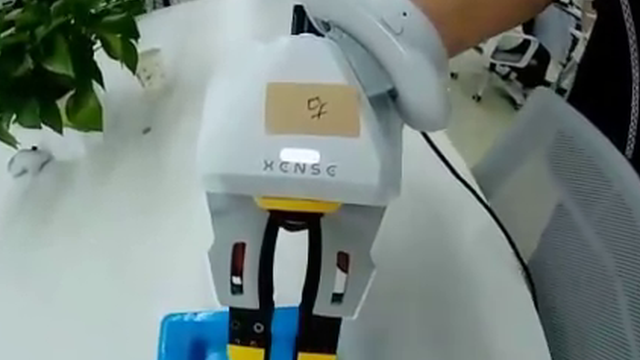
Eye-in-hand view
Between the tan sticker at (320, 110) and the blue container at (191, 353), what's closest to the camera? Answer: The tan sticker is closer to the camera.
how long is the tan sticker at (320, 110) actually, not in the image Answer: Estimated 2.7 cm.
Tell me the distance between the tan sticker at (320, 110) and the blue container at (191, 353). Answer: Just about 25.0 cm.
